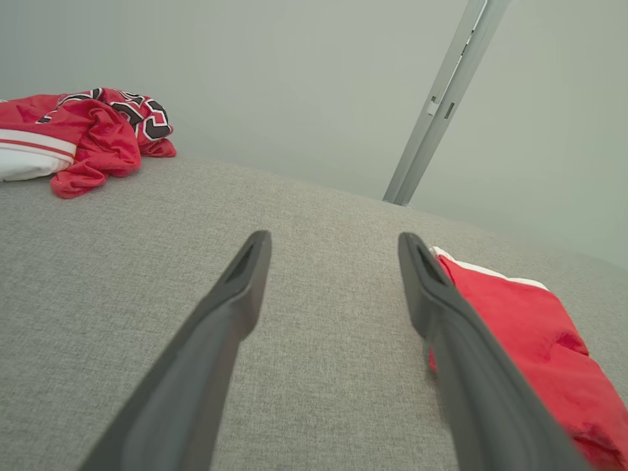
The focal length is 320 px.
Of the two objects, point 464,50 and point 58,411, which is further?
point 464,50

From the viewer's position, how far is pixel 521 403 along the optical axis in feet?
0.180

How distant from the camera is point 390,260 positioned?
0.330 m

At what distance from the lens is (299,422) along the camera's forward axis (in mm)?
184

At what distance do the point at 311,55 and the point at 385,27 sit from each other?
0.500 ft

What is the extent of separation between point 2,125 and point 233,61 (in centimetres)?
44.8

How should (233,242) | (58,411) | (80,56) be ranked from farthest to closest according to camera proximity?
(80,56) > (233,242) > (58,411)

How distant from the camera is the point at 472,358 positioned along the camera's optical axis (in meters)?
0.064

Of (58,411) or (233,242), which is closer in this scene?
(58,411)

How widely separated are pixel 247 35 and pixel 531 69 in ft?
1.927

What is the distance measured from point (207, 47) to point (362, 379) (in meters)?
0.653

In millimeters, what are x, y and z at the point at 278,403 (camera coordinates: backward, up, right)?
(-188, -98, -21)

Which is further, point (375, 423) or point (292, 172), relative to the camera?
point (292, 172)

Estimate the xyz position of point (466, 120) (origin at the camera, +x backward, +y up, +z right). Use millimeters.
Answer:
(-692, 260, 342)

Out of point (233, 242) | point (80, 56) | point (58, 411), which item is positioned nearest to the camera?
point (58, 411)

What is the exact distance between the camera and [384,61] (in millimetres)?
621

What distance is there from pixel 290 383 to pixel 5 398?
147 millimetres

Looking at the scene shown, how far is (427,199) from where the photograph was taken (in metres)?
0.804

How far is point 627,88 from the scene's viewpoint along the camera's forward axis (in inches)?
25.27

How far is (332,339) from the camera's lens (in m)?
0.232

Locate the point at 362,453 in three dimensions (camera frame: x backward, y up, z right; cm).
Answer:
(-18.0, -12.3, 2.7)

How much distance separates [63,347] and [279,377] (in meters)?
0.125

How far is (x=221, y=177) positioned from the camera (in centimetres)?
38.8
